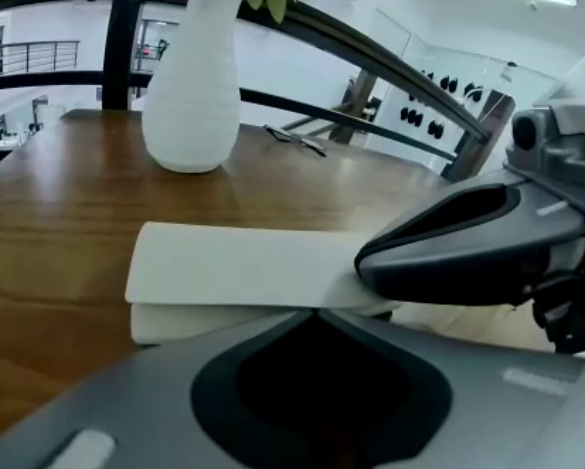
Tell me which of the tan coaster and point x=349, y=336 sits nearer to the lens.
I can't see the tan coaster here.
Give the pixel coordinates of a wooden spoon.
I don't see the wooden spoon anywhere in the frame.
